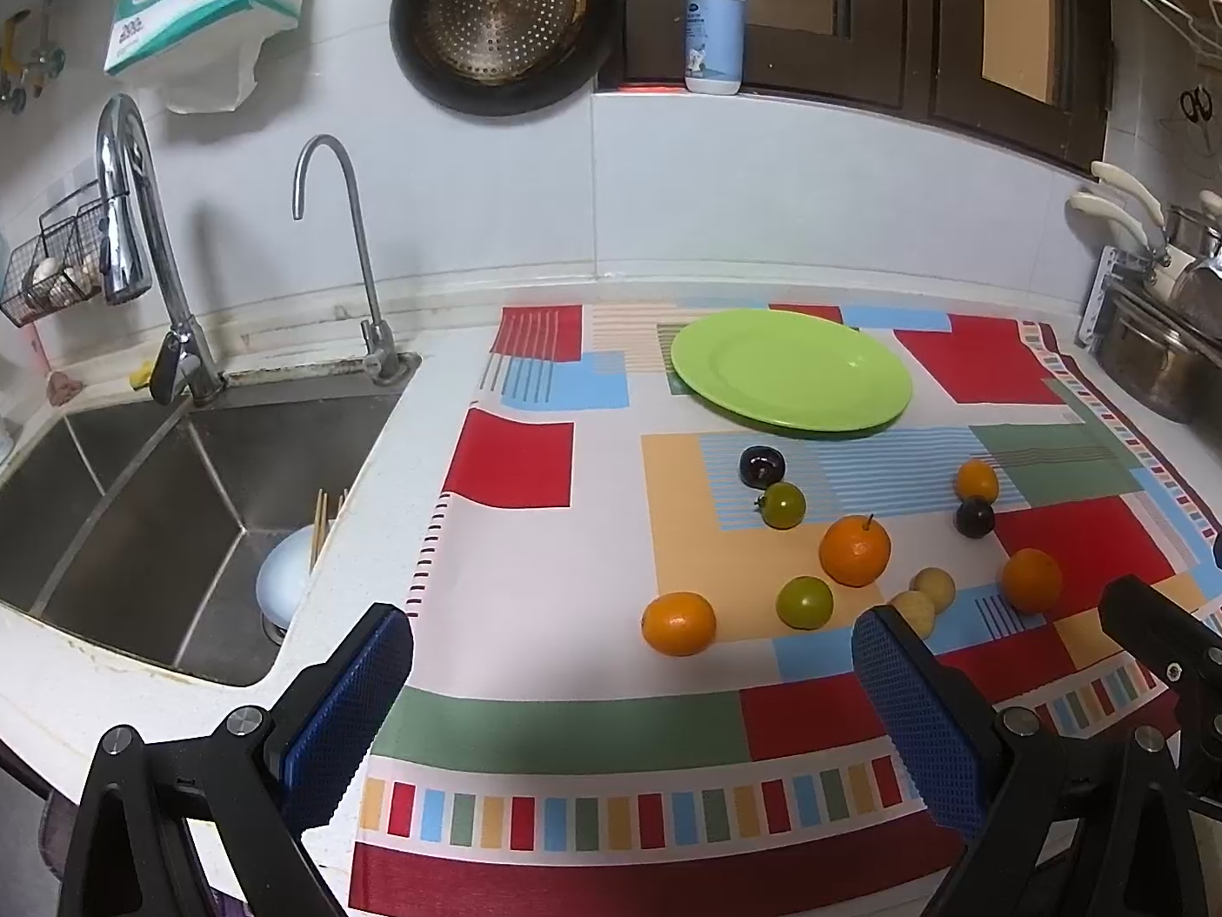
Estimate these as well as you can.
* **the small orange fruit at pixel <679, 621> vs the green plate at pixel <776, 366> nearer:** The small orange fruit.
* **grip width for the small orange fruit at pixel <679, 621>:** 3.5cm.
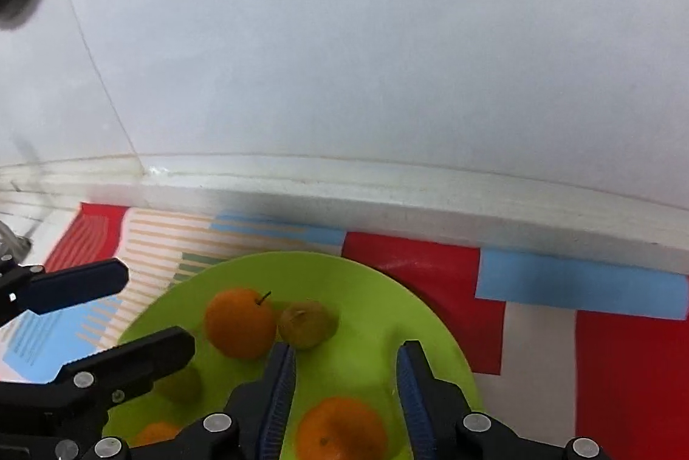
* **the small yellow fruit at pixel <308, 322> vs the orange at pixel <341, 438> nearer:** The orange.
* **grip width for the small yellow fruit at pixel <308, 322>:** 3.0cm.
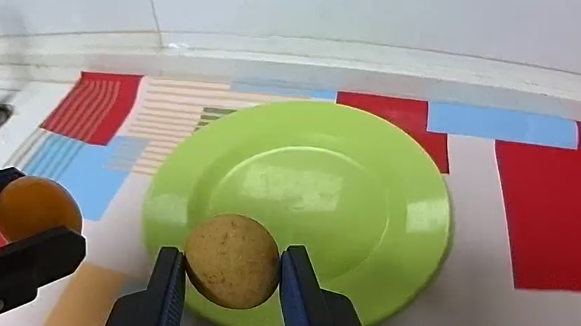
* **the orange fruit at pixel <29, 206> vs the yellow-green fruit at pixel <231, 253> nearer:** The yellow-green fruit.
* **grip width for the yellow-green fruit at pixel <231, 253>:** 2.5cm.
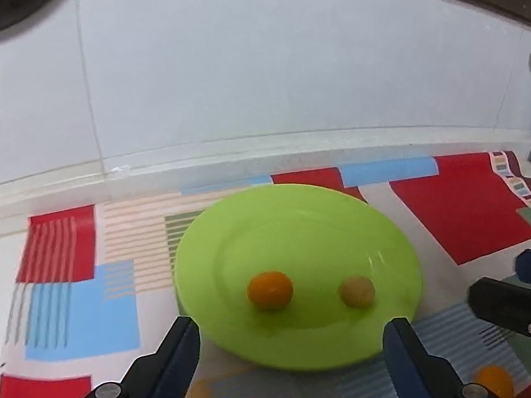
* **the bright green plate at pixel <319, 235> vs the orange fruit at pixel <271, 288> nearer:** The orange fruit.
* **grip width for the orange fruit at pixel <271, 288>:** 3.5cm.
